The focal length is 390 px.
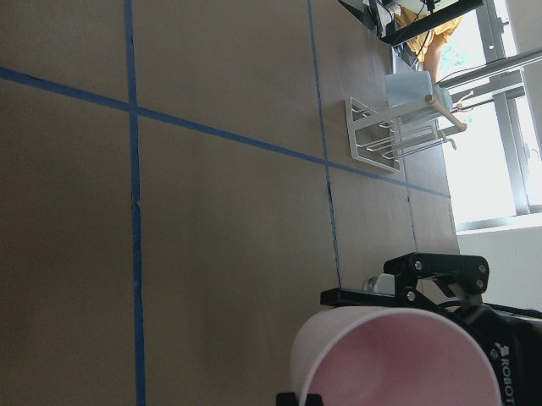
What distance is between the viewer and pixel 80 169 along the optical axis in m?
0.367

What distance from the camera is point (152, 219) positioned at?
419 millimetres

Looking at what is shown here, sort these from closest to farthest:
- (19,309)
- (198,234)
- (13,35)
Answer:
1. (19,309)
2. (13,35)
3. (198,234)

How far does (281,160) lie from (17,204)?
379mm

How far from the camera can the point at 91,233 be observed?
0.366 metres

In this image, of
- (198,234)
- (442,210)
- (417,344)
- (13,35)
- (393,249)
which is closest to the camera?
(417,344)

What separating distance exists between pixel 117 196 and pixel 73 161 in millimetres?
52

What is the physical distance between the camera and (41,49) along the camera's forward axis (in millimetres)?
358

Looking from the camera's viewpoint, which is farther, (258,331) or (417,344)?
(258,331)

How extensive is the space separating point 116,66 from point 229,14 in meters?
0.233

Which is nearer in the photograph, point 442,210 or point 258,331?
point 258,331

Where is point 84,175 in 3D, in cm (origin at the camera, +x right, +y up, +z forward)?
(-17.6, 2.8, 37.0)

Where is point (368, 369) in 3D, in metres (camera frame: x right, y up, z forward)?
(0.059, -0.099, 0.238)

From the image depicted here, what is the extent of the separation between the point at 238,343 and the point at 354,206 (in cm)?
40.1

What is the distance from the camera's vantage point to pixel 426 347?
0.218m

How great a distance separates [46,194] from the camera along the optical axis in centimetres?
34.0

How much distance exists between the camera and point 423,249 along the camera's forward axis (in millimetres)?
1048

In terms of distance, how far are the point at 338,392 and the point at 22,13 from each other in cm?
40.3

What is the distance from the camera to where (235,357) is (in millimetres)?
475

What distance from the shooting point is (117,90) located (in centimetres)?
41.2

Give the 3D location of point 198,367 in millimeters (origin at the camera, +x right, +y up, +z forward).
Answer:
(-80, -178, 433)

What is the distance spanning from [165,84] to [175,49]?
0.054 meters

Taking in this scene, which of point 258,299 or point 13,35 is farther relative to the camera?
point 258,299
